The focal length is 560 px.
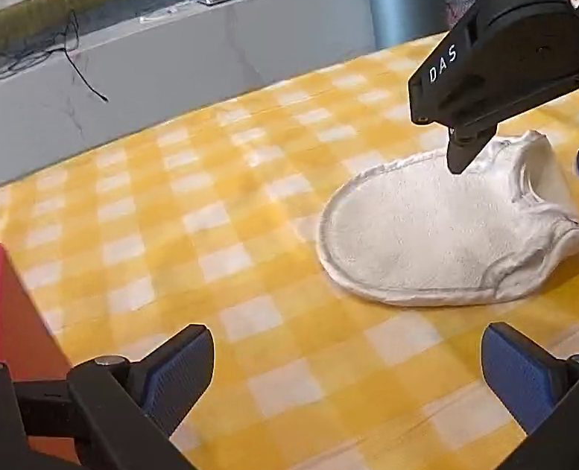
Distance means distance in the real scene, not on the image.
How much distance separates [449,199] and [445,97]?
13.7 cm

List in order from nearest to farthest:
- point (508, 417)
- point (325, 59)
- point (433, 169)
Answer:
point (508, 417), point (433, 169), point (325, 59)

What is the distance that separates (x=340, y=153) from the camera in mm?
394

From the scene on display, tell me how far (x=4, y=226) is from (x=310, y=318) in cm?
28.0

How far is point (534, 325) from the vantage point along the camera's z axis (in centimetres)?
23.2

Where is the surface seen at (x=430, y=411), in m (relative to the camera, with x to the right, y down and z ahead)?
(0.055, 0.071, 0.210)

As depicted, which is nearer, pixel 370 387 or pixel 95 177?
pixel 370 387

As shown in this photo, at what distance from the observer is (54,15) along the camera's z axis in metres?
1.488

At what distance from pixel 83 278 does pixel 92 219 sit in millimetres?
70

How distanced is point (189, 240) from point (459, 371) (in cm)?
18.6

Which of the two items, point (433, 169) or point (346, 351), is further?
point (433, 169)

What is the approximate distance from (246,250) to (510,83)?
191mm

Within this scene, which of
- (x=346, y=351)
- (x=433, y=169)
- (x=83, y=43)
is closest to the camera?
(x=346, y=351)

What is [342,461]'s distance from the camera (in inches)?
7.87

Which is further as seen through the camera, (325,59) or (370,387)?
(325,59)

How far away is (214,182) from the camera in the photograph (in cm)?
39.4

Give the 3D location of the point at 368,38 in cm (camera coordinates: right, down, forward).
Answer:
(23.8, -60.9, 164.6)

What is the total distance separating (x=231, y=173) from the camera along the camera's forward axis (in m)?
0.401

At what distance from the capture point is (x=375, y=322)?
25.6cm

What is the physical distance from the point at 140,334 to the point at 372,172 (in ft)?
0.552

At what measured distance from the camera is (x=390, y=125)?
16.35 inches

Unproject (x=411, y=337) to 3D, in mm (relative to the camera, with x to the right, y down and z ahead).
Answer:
(54, 46, 244)

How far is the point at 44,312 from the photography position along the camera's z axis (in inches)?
12.14
